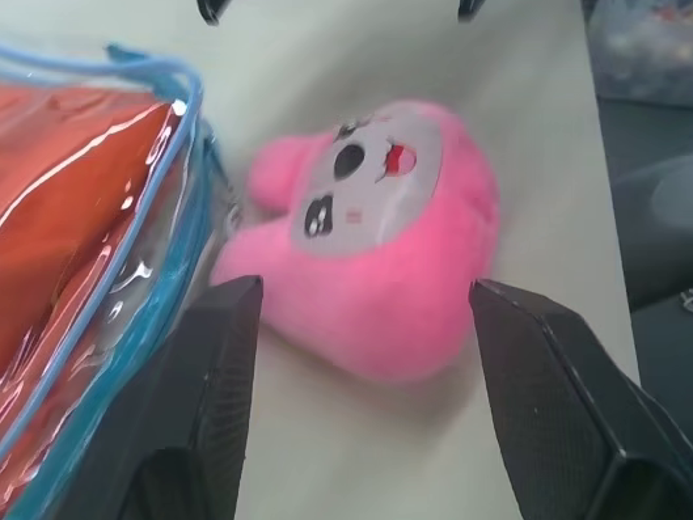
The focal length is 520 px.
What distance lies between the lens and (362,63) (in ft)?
0.894

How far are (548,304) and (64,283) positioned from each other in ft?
0.427

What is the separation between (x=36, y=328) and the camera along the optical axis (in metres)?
0.141

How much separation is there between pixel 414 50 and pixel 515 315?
22.7 centimetres

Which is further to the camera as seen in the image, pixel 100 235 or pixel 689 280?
pixel 689 280

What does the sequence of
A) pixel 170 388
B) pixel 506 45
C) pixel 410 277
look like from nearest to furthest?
1. pixel 170 388
2. pixel 410 277
3. pixel 506 45

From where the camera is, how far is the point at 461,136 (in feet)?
0.546

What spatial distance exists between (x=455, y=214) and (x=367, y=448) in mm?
81

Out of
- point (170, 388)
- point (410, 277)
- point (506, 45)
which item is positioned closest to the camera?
point (170, 388)

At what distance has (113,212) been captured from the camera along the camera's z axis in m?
0.157

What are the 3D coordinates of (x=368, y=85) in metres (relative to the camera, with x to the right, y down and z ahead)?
(0.011, -0.089, 0.264)

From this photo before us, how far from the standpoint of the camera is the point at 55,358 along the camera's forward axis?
135 mm

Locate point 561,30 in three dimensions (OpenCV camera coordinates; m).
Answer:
(0.115, -0.123, 0.277)

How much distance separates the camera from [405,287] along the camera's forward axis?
139 mm

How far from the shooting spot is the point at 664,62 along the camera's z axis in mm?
986

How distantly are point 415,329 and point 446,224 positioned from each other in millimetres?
31

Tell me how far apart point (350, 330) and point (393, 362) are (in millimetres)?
15

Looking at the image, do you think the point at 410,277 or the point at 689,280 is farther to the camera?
the point at 689,280

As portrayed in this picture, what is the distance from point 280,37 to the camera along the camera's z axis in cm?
28.7

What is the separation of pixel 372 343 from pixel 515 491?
6.9 centimetres

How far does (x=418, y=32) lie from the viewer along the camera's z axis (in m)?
0.282

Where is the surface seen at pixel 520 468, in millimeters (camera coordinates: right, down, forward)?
(26, 32, 78)

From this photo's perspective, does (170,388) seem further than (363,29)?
No
